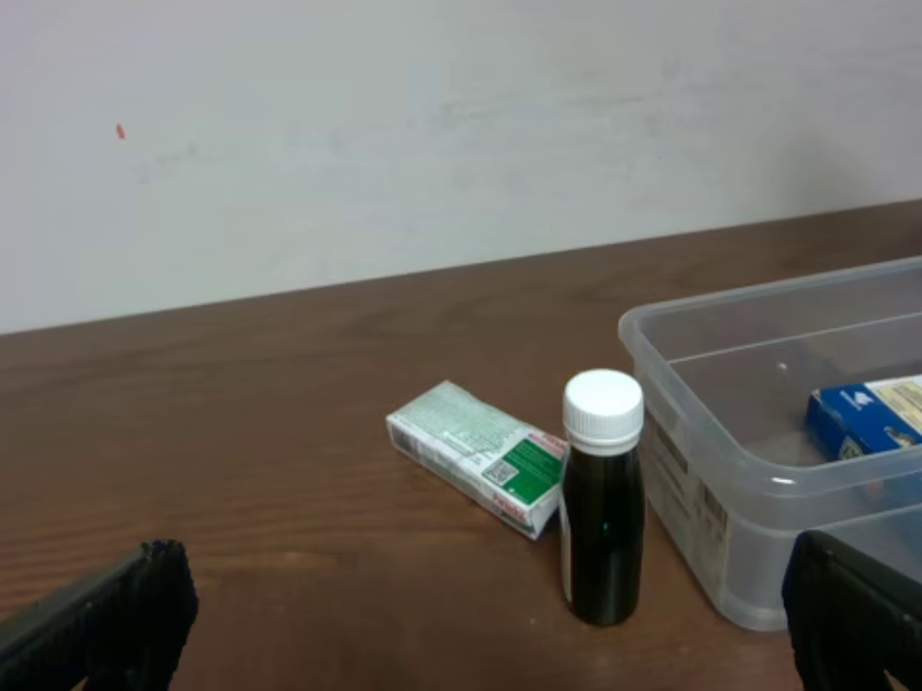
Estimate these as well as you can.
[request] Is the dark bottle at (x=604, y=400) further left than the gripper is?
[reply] No
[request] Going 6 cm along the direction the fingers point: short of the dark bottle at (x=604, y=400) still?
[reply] Yes
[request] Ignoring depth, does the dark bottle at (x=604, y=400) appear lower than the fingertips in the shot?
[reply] No
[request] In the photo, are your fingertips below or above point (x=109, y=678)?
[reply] Above
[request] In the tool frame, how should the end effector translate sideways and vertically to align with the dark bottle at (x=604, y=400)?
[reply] 4.8 cm right and 4.6 cm down
